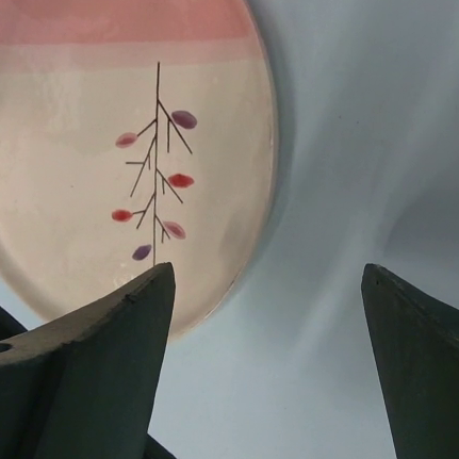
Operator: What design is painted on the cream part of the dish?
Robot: It shows a thin dark branch with red, pink and purple buds or leaves.
Operator: How much more forward travel do the fingers need to be level with the plate at (108,130)? Reply in plain English.
Robot: Only counting the approach direction, the plate at (108,130) is forward of the fingertip plane by 9 cm.
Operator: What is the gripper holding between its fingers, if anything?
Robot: Nothing, the gripper is open
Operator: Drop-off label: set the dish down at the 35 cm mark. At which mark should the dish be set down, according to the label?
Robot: The 35 cm mark
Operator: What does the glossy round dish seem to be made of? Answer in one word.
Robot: Ceramic
Operator: Is the plate at (108,130) rightward of where the gripper currently is?
Robot: nope
